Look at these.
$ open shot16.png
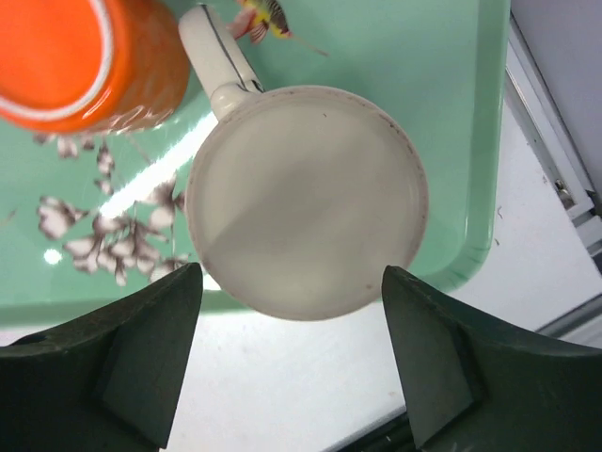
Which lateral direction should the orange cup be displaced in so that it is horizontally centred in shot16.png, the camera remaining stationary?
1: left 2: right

2

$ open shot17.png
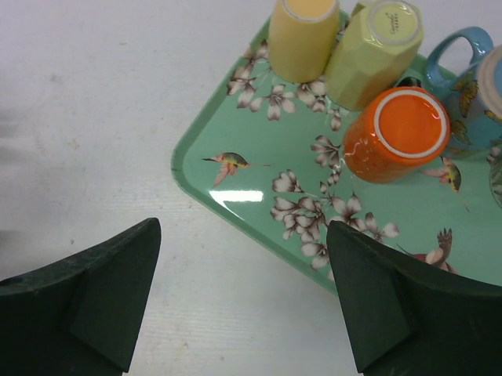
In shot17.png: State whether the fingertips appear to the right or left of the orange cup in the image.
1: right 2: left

2

